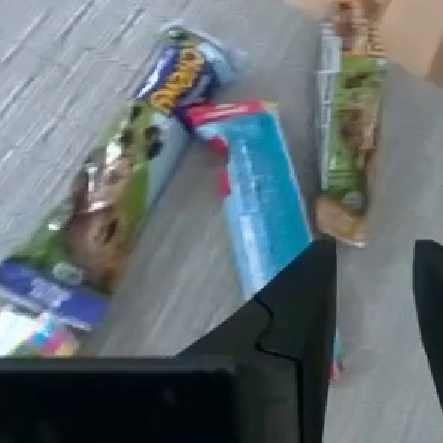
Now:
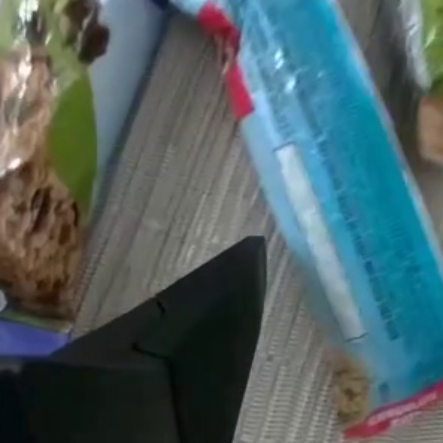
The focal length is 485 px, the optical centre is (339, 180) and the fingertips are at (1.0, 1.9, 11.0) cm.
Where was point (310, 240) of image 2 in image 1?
[251, 267]
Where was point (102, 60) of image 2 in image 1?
[156, 159]
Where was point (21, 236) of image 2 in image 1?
[99, 243]
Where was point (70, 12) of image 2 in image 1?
[146, 133]
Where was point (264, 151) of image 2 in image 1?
[233, 215]
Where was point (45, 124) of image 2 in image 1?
[123, 187]
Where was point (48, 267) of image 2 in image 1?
[110, 262]
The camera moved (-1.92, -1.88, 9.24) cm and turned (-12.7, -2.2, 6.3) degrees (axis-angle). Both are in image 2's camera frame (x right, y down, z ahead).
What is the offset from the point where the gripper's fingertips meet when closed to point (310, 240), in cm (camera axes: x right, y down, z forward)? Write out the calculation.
In image 1: (251, 267)
Lens distortion: small
With the camera's turn undone = (251, 267) rotated by (12.7, 2.2, -6.3) degrees = (275, 166)
Disparity in y = 166 - 240 = -74 px
Pixels from centre = 166 - 180 = -14 px
Depth = (focal length * move down - pixels from centre * move ahead) / disparity = (485 * (-1.88) - (-14) * 9.24) / (-74) = (-911.8 - (-129.36)) / (-74) = -782.44 / (-74) = 10.6 cm
Right of the camera = (x - centre x) * depth / focal length = (310 - 339) * 10.6 / 485 = -0.6 cm
Down from the camera = (y - centre y) * depth / focal length = (240 - 180) * 10.6 / 485 = 1.3 cm
Offset = (right, down, depth) - fingertips = (-0.6, 1.3, 10.6) - (1.0, 1.9, 11.0) = (-1.6, -0.6, -0.4) cm
If I closed now, would that point be between the fingertips? yes
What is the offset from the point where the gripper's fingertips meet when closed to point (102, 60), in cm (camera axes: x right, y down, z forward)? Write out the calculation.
In image 1: (156, 159)
Lens distortion: small
With the camera's turn undone = (156, 159) rotated by (12.7, 2.2, -6.3) degrees = (165, 70)
Disparity in x = 165 - 102 = 63 px
Pixels from centre = 165 - 339 = -174 px
Depth = (focal length * move right - pixels from centre * move ahead) / disparity = (485 * (-1.92) - (-174) * 9.24) / 63 = (-931.2 - (-1607.76)) / 63 = 676.56 / 63 = 10.7 cm
Right of the camera = (x - centre x) * depth / focal length = (102 - 339) * 10.7 / 485 = -5.2 cm
Down from the camera = (y - centre y) * depth / focal length = (60 - 180) * 10.7 / 485 = -2.6 cm
Offset = (right, down, depth) - fingertips = (-5.2, -2.6, 10.7) - (1.0, 1.9, 11.0) = (-6.2, -4.5, -0.3) cm
If I closed now, would that point be between the fingertips? no
